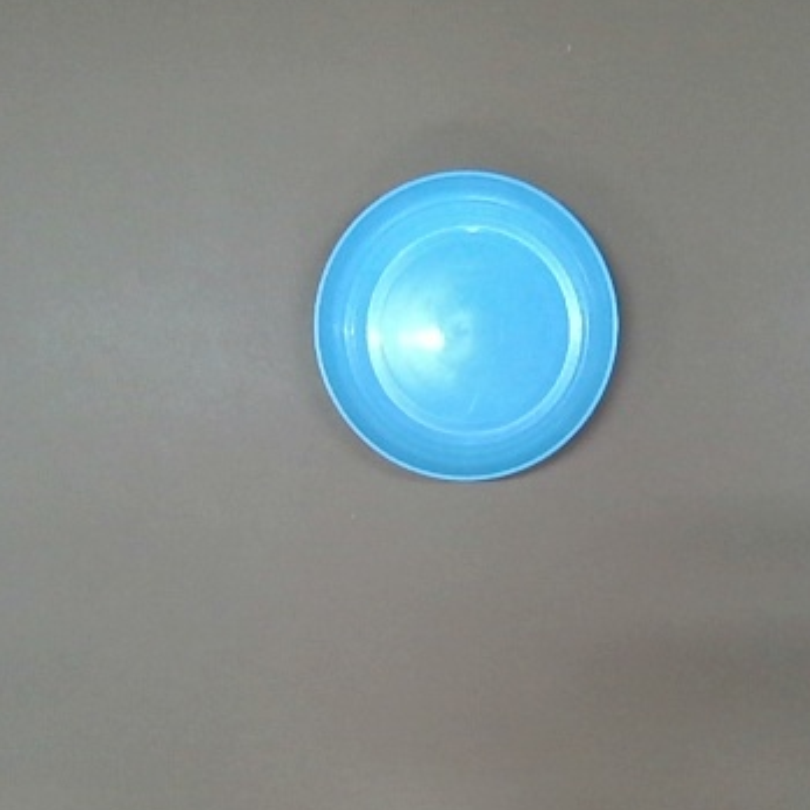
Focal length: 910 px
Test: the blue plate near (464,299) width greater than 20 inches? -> No.
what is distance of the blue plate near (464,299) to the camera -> 0.608 metres.
